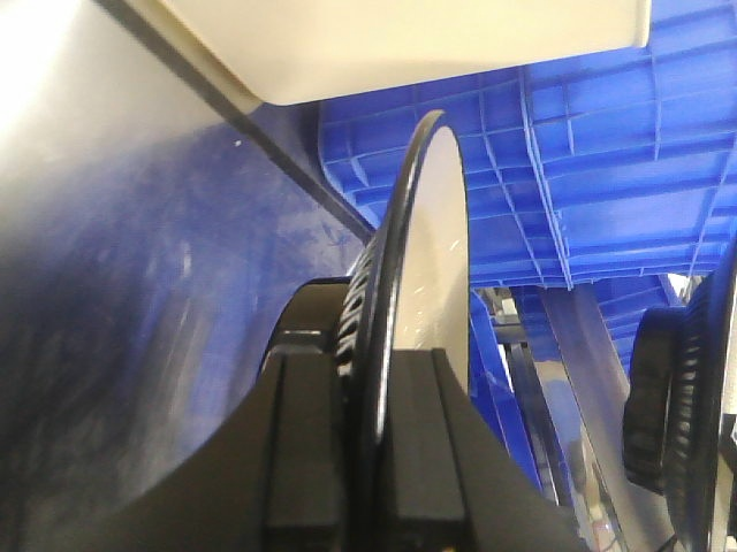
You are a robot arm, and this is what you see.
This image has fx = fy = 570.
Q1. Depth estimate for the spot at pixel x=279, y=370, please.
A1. 101 mm or so.

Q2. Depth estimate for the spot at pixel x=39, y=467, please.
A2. 226 mm or so.

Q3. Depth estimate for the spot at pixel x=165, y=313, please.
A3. 296 mm or so.

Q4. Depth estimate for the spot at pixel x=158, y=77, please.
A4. 308 mm or so.

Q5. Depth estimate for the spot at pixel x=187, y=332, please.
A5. 310 mm or so.

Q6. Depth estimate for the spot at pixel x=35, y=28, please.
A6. 245 mm or so.

